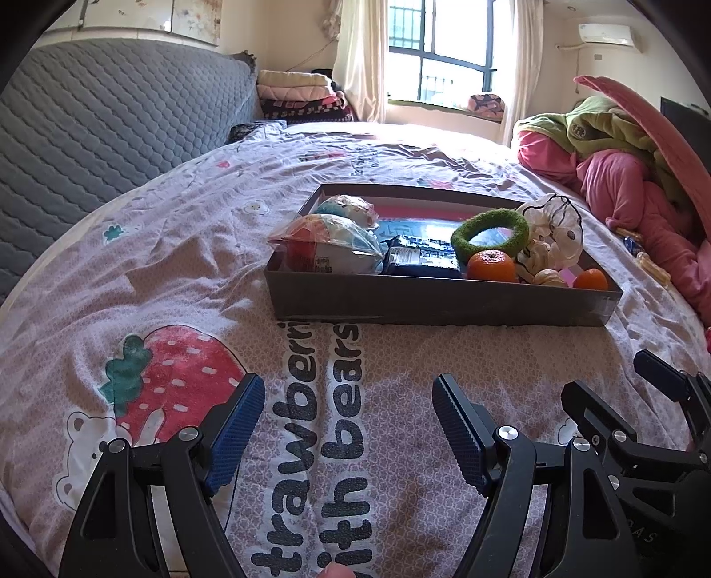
Prompt: Is the surface at (x=146, y=375) nearer to the point the photo was taken from than the surface at (x=361, y=177)? Answer yes or no.
Response: yes

Prompt: the depth at the surface at (x=496, y=102)?
Response: around 202.0 centimeters

Prompt: Locate the strawberry bedsheet and estimate the distance from the camera (centimeters). Don't guess: give 'none' if it isn't shown.
Response: (x=186, y=248), 23.7 centimeters

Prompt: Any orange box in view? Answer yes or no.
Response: no

Prompt: Find a shallow dark box and give the pixel. Don't guess: give 'none' if it isn't shown.
Response: (x=436, y=303)

Prompt: Where in the image can you see a dark blue packet? Don't guess: give 'none' if it isn't shown.
Response: (x=422, y=260)

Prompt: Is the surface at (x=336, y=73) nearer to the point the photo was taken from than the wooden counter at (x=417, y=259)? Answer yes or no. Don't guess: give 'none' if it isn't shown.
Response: none

